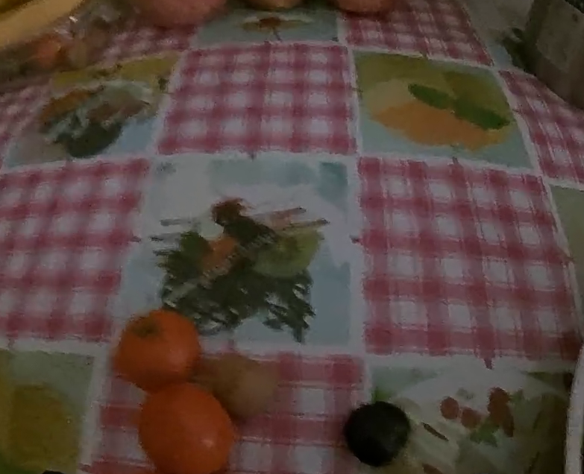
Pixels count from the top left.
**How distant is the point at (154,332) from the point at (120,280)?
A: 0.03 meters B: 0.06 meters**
B: 0.06 meters

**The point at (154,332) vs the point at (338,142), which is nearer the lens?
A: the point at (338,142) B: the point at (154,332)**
B: the point at (154,332)

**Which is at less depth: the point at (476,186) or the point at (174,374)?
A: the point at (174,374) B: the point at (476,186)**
A: the point at (174,374)

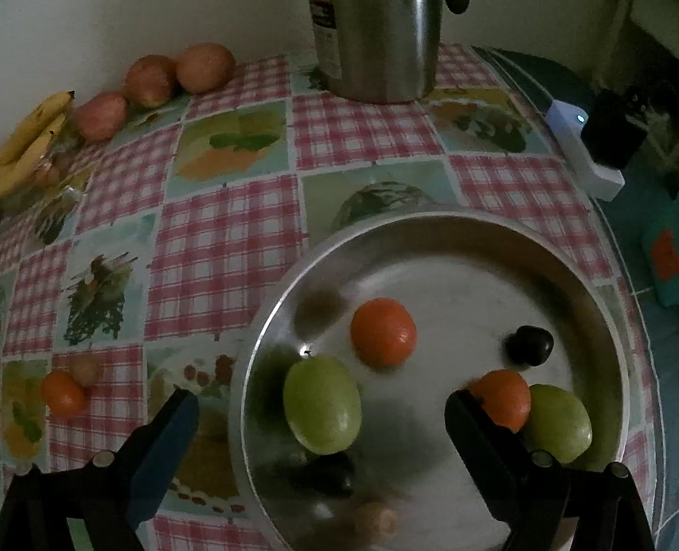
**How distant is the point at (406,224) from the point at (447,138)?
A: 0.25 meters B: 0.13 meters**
B: 0.13 meters

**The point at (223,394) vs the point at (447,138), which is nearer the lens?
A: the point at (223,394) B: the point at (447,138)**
A: the point at (223,394)

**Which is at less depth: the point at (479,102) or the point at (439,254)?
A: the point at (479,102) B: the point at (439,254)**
B: the point at (439,254)

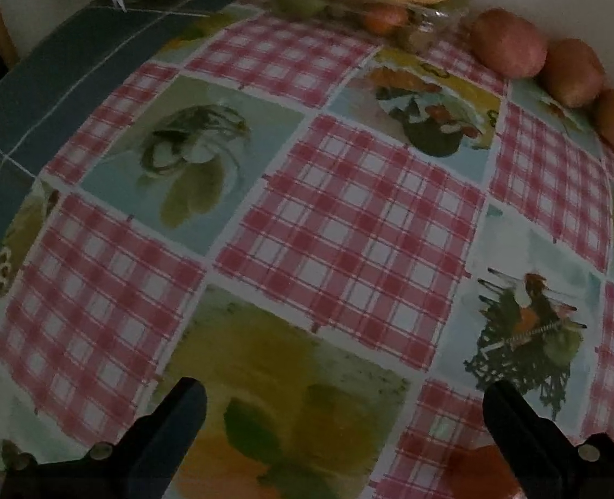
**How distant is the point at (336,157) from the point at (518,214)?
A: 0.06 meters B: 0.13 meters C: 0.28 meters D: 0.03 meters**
B: 0.13 meters

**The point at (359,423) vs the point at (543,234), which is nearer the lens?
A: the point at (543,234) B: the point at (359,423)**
B: the point at (359,423)

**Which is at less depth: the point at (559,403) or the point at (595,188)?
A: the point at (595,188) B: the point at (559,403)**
B: the point at (559,403)

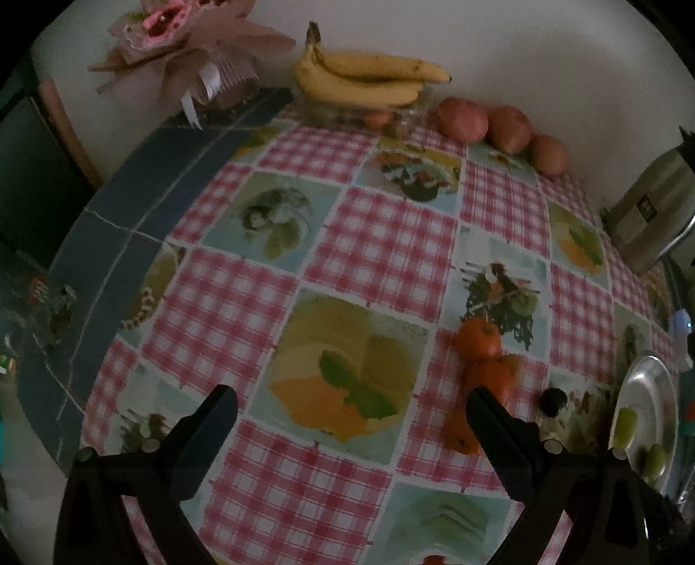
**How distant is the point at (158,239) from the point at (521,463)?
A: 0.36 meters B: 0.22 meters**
A: 0.36 meters

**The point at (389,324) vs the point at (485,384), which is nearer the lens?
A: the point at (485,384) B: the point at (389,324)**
A: the point at (485,384)

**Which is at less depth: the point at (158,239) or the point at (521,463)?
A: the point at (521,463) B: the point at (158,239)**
A: the point at (521,463)

